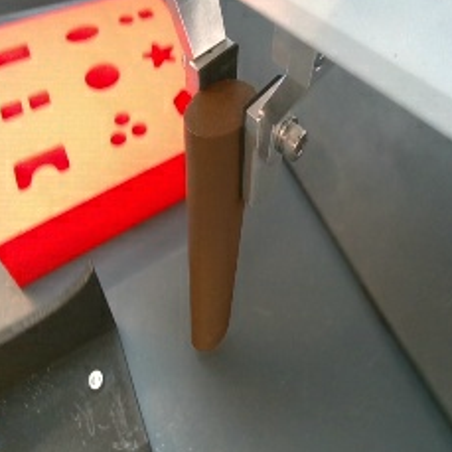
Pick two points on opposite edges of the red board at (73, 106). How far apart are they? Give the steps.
Physical span ≈ 22.8 cm
Edge pixels: (51, 15), (107, 237)
Span in the image = √((107 − 51)² + (237 − 15)²) = 229 px
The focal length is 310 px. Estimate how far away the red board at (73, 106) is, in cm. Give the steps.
Distance from the camera = focal length × physical span ÷ span in the image = 310 × 22.8 ÷ 229 = 30.9 cm
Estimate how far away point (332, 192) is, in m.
0.30
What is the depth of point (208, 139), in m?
0.12
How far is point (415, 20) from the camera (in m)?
0.06
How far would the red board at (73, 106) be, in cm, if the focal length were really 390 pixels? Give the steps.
Distance from the camera = focal length × physical span ÷ span in the image = 390 × 22.8 ÷ 229 = 38.8 cm
